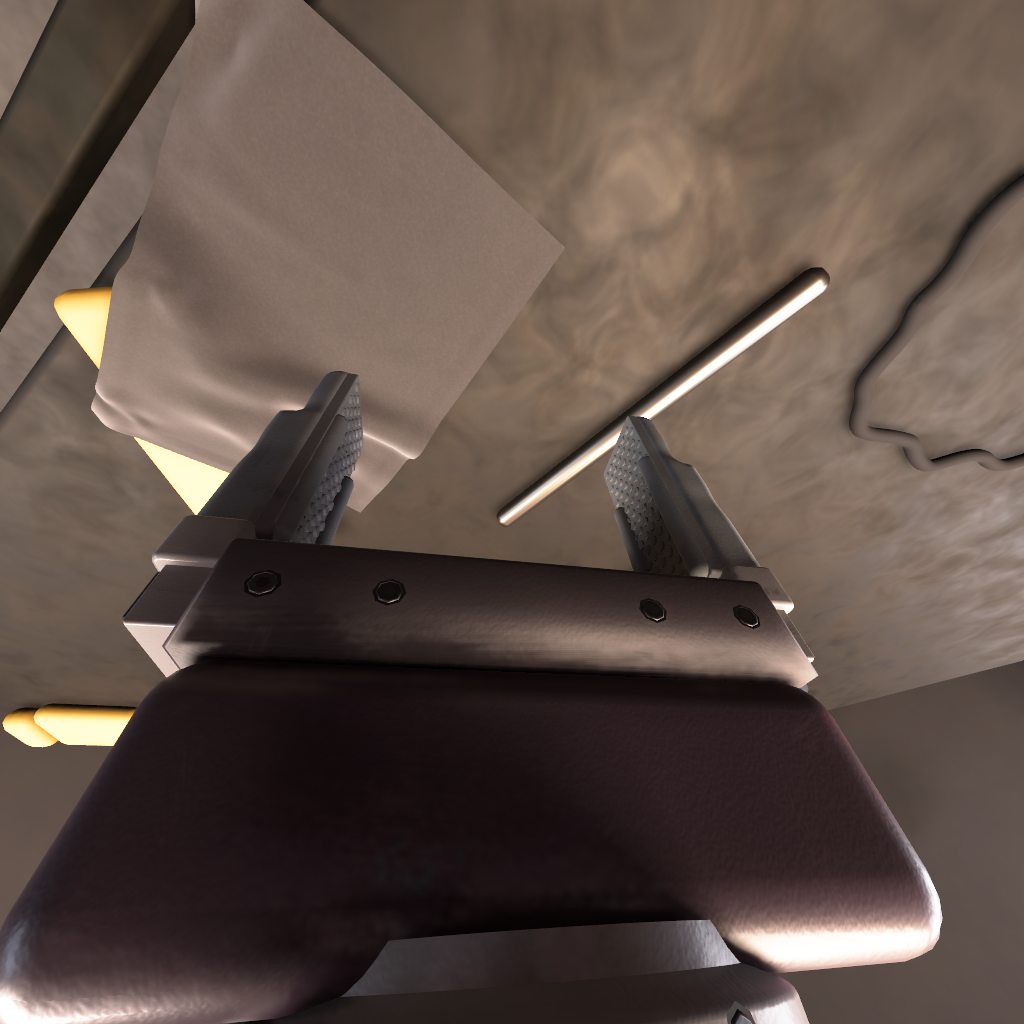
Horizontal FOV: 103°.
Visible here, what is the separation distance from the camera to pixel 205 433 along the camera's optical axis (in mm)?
342

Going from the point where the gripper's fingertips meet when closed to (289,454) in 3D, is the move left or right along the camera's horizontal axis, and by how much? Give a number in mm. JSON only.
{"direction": "left", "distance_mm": 46}

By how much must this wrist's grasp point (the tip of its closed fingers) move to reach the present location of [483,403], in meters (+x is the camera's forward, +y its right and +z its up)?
(0.228, -0.020, 0.071)

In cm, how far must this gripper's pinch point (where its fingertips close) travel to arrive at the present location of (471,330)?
21.7

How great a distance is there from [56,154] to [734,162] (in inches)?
16.89

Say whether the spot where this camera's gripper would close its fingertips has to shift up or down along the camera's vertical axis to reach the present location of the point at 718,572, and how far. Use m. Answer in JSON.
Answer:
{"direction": "down", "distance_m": 0.045}

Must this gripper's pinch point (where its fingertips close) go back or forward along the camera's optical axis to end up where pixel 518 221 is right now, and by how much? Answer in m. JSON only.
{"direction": "forward", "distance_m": 0.132}

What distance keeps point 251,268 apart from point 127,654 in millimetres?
667

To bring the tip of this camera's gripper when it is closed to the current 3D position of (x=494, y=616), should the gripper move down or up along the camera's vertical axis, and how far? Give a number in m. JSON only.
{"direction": "down", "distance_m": 0.047}

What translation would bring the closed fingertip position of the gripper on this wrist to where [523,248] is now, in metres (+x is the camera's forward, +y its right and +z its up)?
(0.143, 0.015, 0.162)

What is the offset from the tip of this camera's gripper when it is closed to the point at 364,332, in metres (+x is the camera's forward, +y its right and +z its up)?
(0.176, -0.114, 0.115)

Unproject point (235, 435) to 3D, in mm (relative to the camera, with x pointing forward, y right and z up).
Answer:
(340, -234, 65)

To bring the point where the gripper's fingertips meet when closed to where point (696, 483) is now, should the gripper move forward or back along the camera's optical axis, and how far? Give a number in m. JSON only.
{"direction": "back", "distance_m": 0.031}

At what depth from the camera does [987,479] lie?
476 millimetres

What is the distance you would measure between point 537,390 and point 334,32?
0.246 meters

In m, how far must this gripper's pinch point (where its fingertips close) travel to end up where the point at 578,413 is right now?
0.259

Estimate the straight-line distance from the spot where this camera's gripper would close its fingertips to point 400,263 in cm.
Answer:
22.4

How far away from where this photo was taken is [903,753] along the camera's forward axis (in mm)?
2001

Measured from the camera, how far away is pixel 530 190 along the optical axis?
0.903 feet

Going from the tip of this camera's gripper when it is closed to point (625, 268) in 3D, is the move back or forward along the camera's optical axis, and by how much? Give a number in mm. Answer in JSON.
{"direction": "forward", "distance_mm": 159}
